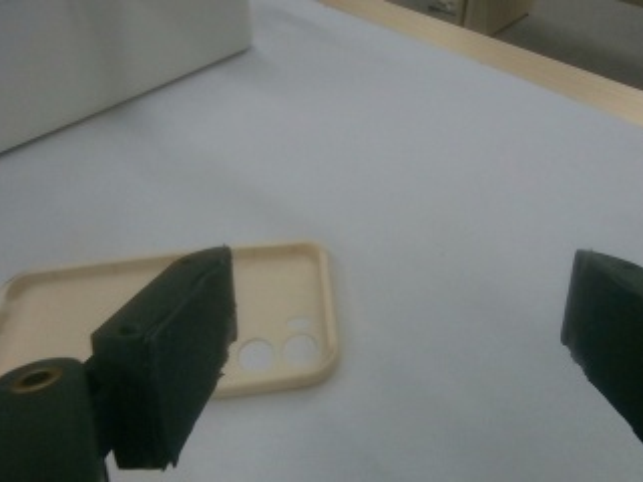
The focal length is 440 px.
Prompt: What depth does the camera see the beige phone case seen at (93, 296) at in mm? Return JSON.
Response: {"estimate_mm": 240}

Prompt: What depth does the camera see the white rectangular bin seen at (63, 61) at in mm? Return JSON.
Response: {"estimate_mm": 315}

Prompt: What depth does the camera see the surface at (288, 278) at in mm? Return JSON.
Response: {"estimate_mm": 239}

Prompt: What depth does the camera see the surface at (222, 65) at in mm? Return JSON.
Response: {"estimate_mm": 397}

Prompt: What depth does the camera see the surface at (491, 201) at in mm? Return JSON.
Response: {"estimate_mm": 265}

Prompt: What depth does the camera see the surface at (489, 252) at in mm? Return JSON.
Response: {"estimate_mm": 240}

Prompt: Between the surface at (234, 23) and the surface at (527, 382), which is at greater depth? Return JSON.
Response: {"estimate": "surface at (234, 23)"}

